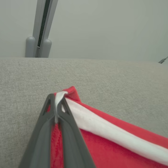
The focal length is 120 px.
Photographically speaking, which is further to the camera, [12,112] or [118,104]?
[118,104]

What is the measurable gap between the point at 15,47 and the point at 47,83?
16.07 inches

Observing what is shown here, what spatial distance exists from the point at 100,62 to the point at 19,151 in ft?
0.923

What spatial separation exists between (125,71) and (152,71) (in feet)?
0.459

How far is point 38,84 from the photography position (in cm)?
17.2

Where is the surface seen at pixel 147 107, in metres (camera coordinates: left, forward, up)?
(-0.125, 0.256, -0.047)

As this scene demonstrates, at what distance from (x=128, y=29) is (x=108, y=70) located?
0.500 metres

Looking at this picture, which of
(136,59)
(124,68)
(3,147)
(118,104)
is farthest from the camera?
(136,59)

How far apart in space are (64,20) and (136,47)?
556 millimetres

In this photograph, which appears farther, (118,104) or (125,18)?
(125,18)

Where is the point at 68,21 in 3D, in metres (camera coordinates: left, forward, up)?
(0.067, 0.491, 0.266)

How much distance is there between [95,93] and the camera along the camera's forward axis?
211mm

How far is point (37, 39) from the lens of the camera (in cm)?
49.9

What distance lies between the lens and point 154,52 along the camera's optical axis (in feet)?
3.216

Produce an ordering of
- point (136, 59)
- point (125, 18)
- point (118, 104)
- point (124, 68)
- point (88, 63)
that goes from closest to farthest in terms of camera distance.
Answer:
1. point (118, 104)
2. point (88, 63)
3. point (124, 68)
4. point (125, 18)
5. point (136, 59)

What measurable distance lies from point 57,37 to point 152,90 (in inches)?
16.66

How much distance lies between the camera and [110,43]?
2.348ft

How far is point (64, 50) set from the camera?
0.605 m

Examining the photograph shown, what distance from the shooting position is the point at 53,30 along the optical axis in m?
0.492

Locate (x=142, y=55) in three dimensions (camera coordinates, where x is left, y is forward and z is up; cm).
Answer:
(-41.6, 93.9, 21.0)

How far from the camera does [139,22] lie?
2.219 ft

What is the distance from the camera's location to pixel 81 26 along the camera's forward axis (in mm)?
540

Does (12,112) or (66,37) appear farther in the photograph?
(66,37)
